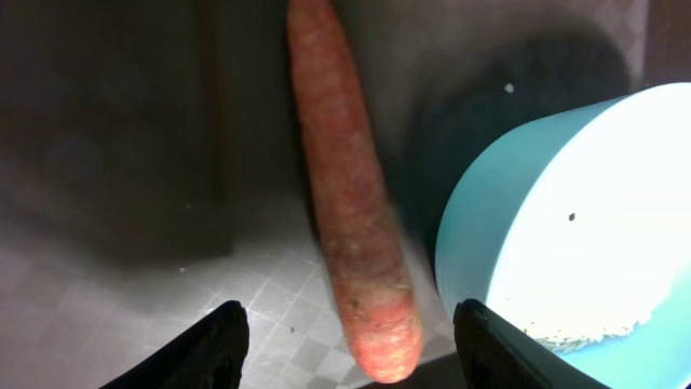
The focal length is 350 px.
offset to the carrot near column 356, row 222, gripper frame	right by 0.00 m, up by 0.02 m, forward by 0.02 m
